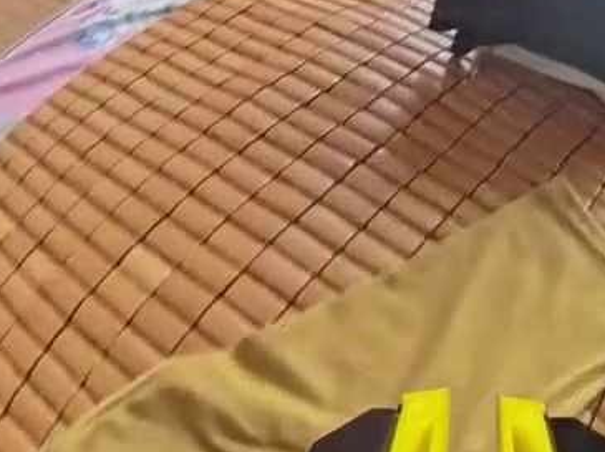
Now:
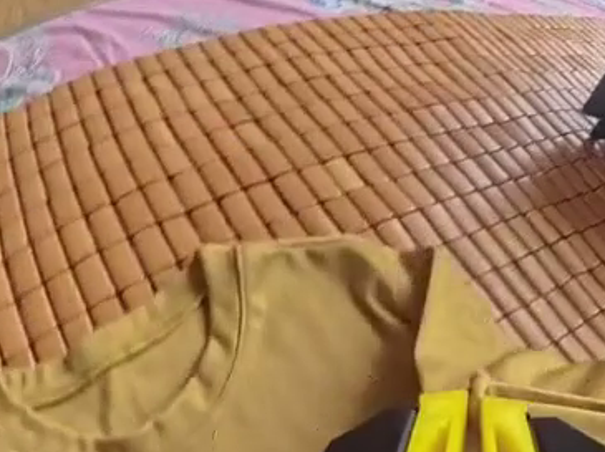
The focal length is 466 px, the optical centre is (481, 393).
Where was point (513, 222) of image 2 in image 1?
[373, 222]
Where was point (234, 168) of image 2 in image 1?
[34, 319]
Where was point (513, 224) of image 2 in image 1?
[374, 225]
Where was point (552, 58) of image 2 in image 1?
out of view
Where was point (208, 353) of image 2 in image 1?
out of view
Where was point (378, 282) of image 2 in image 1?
[223, 394]
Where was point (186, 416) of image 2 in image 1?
out of view
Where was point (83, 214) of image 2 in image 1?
out of view
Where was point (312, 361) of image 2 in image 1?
out of view
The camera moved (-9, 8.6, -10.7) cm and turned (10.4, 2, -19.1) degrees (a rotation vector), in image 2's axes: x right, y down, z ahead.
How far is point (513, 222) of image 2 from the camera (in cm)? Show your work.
Same point in image 1: (373, 222)
Lens distortion: too large to triangulate
Estimated depth ≈ 46.2 cm
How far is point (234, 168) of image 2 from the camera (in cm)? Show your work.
Same point in image 1: (34, 319)
Lens distortion: too large to triangulate
Estimated depth ≈ 35.9 cm
